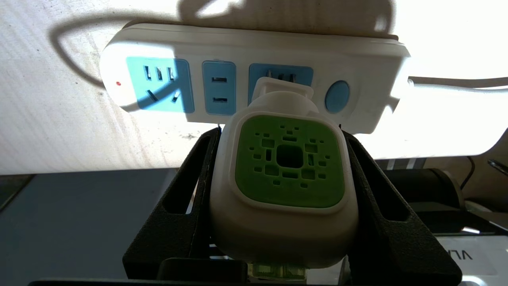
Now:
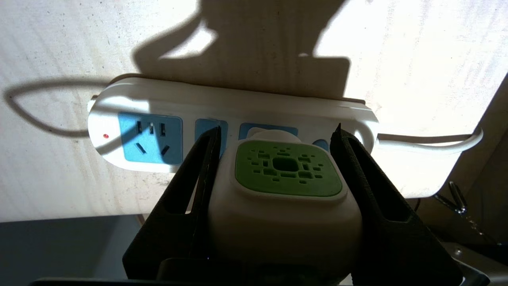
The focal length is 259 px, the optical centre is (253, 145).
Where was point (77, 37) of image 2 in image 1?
out of view
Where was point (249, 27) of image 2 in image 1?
out of view
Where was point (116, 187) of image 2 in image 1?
[140, 139]
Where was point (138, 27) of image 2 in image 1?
out of view
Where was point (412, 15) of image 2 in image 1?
out of view
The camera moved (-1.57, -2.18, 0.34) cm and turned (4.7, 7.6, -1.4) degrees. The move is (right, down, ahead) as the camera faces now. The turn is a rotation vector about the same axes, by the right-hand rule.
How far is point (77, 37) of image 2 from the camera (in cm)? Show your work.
Match in image 1: out of view, so can't triangulate
Estimated depth: about 11.5 cm
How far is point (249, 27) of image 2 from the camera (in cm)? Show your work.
Match in image 1: out of view, so can't triangulate
Estimated depth: about 12.2 cm
